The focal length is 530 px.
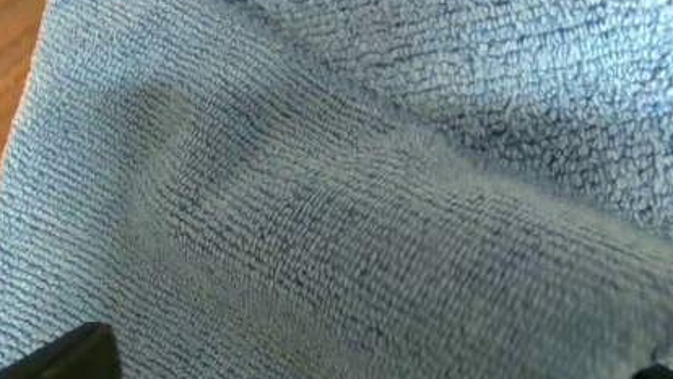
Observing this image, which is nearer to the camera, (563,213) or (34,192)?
(563,213)

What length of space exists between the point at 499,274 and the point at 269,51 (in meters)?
0.07

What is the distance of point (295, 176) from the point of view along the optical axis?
0.11 meters

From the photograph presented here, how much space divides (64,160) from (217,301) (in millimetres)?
53

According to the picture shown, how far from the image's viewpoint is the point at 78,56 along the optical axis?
5.01 inches

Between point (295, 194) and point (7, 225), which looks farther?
point (7, 225)

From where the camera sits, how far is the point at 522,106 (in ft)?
0.35

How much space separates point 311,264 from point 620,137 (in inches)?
2.55

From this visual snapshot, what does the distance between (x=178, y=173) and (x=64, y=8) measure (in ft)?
0.18

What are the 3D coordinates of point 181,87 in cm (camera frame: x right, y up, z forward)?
(-3.6, 2.4, 12.1)

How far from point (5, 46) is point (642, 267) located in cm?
15.8

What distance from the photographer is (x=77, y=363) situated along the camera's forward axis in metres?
0.08

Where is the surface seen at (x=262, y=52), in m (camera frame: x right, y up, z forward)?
(-0.017, 0.031, 0.118)

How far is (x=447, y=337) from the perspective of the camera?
0.297 ft

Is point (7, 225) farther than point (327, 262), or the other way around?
point (7, 225)

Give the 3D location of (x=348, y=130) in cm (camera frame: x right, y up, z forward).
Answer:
(0.3, 1.2, 10.9)

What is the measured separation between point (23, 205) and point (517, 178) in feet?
0.37

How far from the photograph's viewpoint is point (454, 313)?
0.09 metres

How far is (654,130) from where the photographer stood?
0.330 ft

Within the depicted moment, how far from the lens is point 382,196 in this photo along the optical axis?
9.9cm

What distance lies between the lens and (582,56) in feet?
0.34
